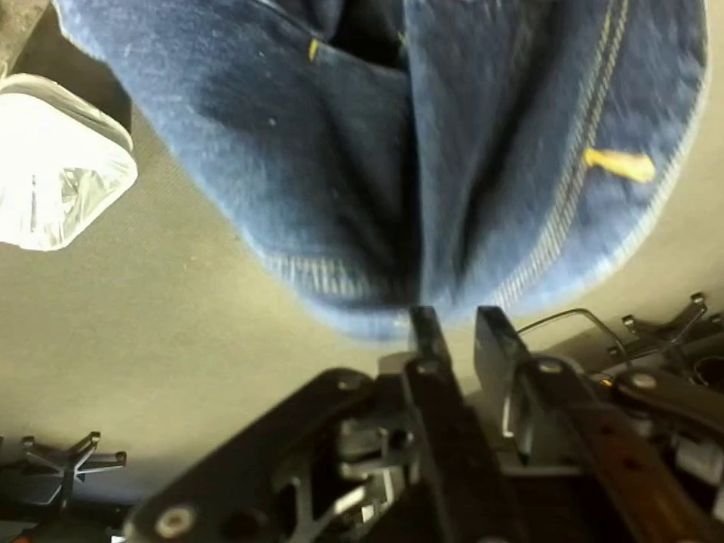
> Give me the range from the camera to the spot at pixel (148, 380). In feet, please. A rough figure will do. Format: JSON
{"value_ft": 9}
> What is the depth value of the spot at pixel (55, 289) in feet? A rough figure will do. Format: JSON
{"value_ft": 7}
> Could you work out the distance between the spot at pixel (625, 362) and the plastic-lined bin @ (8, 173) in feet? A rough figure will do. Format: JSON
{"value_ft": 10}
> Identify whichever of the spot at pixel (622, 325) and the plastic-lined bin @ (8, 173) lies farther from the camera. Format: JSON
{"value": "spot at pixel (622, 325)"}
> is the camera less than 7 feet away from the spot at pixel (625, 362)
Format: JSON
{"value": false}
> Need depth of the spot at pixel (599, 308) from the camera. In feet, please. A rough figure will do. Format: JSON
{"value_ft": 9}
> Which is nearer in depth, the spot at pixel (485, 461) or the spot at pixel (46, 384)? Format: JSON
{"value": "spot at pixel (485, 461)"}
